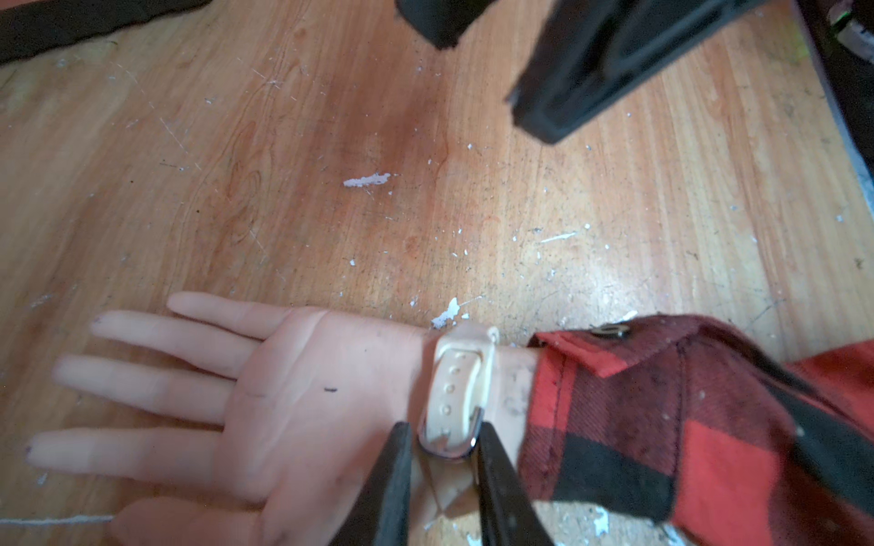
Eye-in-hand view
Query: Scanning the image from right to left, would you reach the palm seen at (311,399) after or before the gripper?
Result: after
Query: With 12 o'clock as straight ahead, which is closer to the direction of the plaid sleeve seen at (681,431) for a viewer in front of the camera looking back at it: 9 o'clock or 3 o'clock?
Result: 9 o'clock
Query: If the palm seen at (311,399) tows the plaid sleeve seen at (681,431) behind it, which way is the pair heading in the image, left or right?
Result: left
